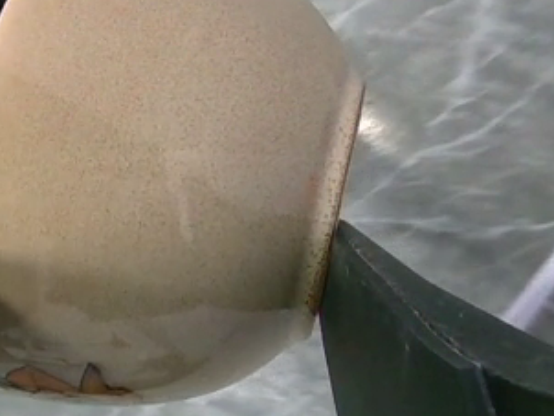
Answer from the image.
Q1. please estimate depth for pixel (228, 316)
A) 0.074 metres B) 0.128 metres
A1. B

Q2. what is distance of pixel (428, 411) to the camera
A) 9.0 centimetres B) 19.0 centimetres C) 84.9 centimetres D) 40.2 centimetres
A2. A

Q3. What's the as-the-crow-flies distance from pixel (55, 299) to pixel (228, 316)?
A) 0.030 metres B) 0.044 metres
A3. A

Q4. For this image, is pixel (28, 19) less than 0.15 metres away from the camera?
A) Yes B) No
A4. A

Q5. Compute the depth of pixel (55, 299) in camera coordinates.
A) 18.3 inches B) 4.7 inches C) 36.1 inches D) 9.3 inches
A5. B

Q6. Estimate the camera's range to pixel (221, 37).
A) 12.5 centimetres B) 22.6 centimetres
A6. A

